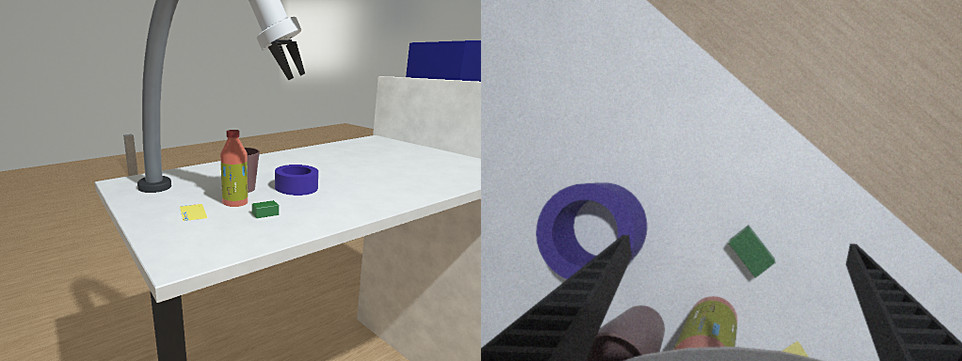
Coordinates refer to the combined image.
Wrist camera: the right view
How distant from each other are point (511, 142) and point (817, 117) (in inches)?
43.76

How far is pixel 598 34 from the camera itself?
44.4 cm

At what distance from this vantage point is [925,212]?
1.299m

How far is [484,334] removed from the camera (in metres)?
0.465

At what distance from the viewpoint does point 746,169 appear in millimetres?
429

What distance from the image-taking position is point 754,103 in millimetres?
427

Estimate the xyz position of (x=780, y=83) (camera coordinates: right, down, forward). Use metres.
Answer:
(0.241, -0.393, 1.342)

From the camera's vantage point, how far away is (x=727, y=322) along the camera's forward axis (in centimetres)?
37.9

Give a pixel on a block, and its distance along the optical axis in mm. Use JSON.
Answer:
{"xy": [752, 251], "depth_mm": 406}

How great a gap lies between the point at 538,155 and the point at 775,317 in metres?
0.367

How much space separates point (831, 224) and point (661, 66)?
294mm

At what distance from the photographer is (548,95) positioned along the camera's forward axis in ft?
1.480

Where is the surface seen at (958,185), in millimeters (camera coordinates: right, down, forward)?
(942, 20, 1285)

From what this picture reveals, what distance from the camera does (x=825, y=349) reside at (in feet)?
1.392

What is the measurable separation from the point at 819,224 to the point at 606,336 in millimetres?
289
